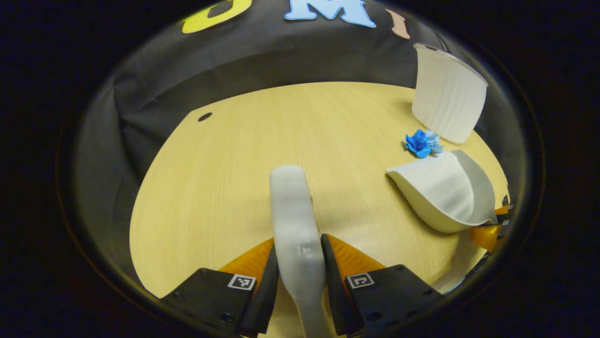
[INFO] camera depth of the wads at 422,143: 19.8 centimetres
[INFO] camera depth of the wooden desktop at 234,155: 26.4 centimetres
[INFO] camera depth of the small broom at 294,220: 11.4 centimetres
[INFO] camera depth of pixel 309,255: 9.6 centimetres
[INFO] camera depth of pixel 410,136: 25.3 centimetres
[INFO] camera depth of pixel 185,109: 45.5 centimetres
